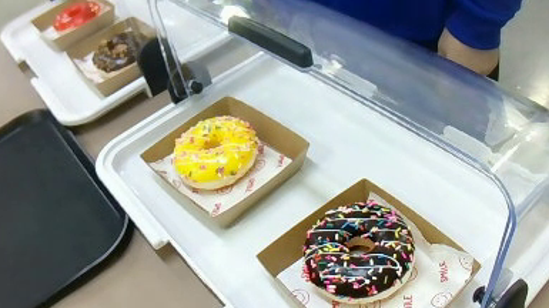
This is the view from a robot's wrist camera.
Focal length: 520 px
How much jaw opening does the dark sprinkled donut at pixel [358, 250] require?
9.3 cm
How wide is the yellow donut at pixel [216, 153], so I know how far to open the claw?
9.2 cm
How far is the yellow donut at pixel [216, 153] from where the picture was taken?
54.1 cm
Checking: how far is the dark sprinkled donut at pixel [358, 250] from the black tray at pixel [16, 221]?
41.3 cm
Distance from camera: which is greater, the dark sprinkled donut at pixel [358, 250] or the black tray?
The black tray
